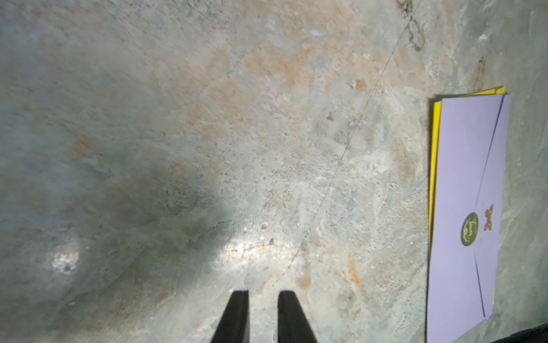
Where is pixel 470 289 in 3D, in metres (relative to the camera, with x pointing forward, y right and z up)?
(0.247, 0.200, -0.112)

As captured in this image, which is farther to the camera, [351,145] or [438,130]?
[438,130]

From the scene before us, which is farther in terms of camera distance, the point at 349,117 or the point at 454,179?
the point at 454,179

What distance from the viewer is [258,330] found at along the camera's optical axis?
0.466ft

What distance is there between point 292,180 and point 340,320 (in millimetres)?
109

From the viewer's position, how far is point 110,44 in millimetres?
92

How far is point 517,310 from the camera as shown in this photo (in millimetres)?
309

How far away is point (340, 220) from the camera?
0.524 feet

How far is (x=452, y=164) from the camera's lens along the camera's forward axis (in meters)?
0.201

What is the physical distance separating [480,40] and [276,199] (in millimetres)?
219

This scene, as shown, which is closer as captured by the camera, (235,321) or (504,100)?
(235,321)

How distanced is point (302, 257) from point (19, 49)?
16.2cm

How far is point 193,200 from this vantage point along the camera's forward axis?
11.5cm

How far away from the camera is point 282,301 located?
0.282 feet

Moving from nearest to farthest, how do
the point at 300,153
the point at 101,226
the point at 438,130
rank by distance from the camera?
the point at 101,226
the point at 300,153
the point at 438,130

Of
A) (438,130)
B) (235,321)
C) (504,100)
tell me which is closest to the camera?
(235,321)

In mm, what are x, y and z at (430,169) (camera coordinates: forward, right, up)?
(196, 127, 2)

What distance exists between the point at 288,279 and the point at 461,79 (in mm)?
205

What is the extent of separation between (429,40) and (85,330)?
265 mm

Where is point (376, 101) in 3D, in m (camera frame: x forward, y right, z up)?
(0.161, 0.070, 0.044)

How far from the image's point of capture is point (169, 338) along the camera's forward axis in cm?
11.9

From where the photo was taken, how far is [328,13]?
135mm

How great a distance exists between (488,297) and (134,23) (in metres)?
0.392
